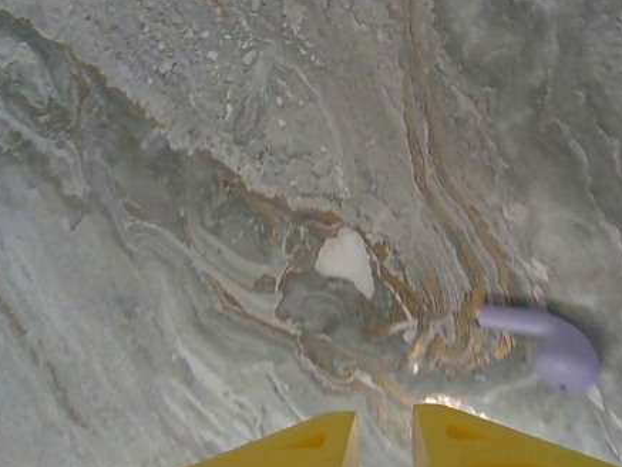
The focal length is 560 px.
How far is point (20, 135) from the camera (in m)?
0.242
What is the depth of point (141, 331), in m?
0.219
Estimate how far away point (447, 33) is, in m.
0.146
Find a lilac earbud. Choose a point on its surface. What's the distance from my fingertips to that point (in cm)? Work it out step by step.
Where the fingertips would meet: pixel (385, 433), depth ~ 9.3 cm
Lilac earbud: pixel (565, 363), depth ~ 13.0 cm
Ahead = object depth - fingertip depth = 13.0 - 9.3 = 3.7 cm
Right of the fingertips ~ 4.3 cm
Down from the fingertips ~ -0.2 cm
Straight-line distance = sqrt(ahead**2 + right**2 + down**2) = sqrt(3.7**2 + 4.3**2 + (-0.2)**2) = 5.7 cm
